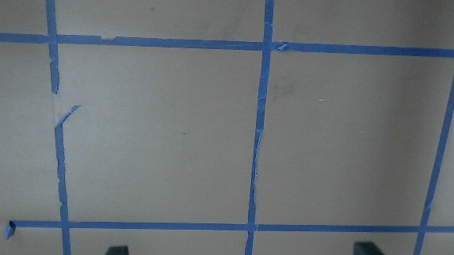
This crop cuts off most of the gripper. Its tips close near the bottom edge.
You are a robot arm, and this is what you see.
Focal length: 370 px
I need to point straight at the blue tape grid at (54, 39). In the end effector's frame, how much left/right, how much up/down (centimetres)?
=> left by 19.2 cm, then up by 12.2 cm
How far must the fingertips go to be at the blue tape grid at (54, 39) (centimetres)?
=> about 35.0 cm
